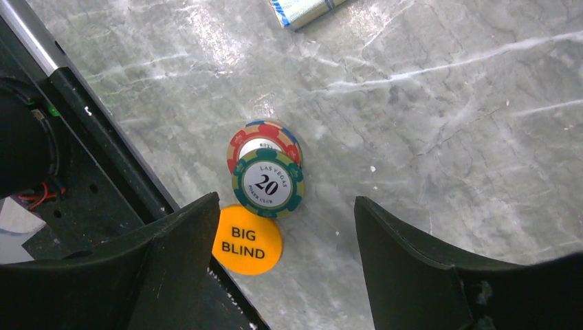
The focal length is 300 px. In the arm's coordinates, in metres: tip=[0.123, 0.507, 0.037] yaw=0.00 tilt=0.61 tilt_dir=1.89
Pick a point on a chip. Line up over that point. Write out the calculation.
Chip: at (268, 182)
Spot straight below the gripper: (290, 193)
Error right in the picture ≈ -0.012 m
Error up in the picture ≈ 0.005 m
Picture right, in the arm's axes = (cos(yaw), sin(yaw)) = (cos(0.00), sin(0.00)) = (1.000, 0.000)
Picture up, in the arm's axes = (-sin(yaw), cos(yaw)) = (0.000, 1.000)
Move = error right × picture right + error up × picture up = -0.012 × (1.000, 0.000) + 0.005 × (0.000, 1.000) = (-0.012, 0.005) m
Target = tip + move = (0.123, 0.507) + (-0.012, 0.005) = (0.111, 0.512) m
Length of the move = √((-0.012)² + 0.005²) = 0.013 m
Lined up to begin with (within 0.02 m)? 0.013 < 0.02, so yes
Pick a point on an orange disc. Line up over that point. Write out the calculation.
Orange disc: at (247, 247)
Spot straight below the gripper: (290, 193)
Error right in the picture ≈ -0.030 m
Error up in the picture ≈ -0.043 m
Picture right, in the arm's axes = (cos(yaw), sin(yaw)) = (cos(0.00), sin(0.00)) = (1.000, 0.000)
Picture up, in the arm's axes = (-sin(yaw), cos(yaw)) = (0.000, 1.000)
Move = error right × picture right + error up × picture up = -0.030 × (1.000, 0.000) + (-0.043) × (0.000, 1.000) = (-0.030, -0.043) m
Target = tip + move = (0.123, 0.507) + (-0.030, -0.043) = (0.093, 0.464) m
Length of the move = √((-0.030)² + (-0.043)²) = 0.052 m
Lined up to begin with (within 0.02 m)? 0.052 ≥ 0.02, so no
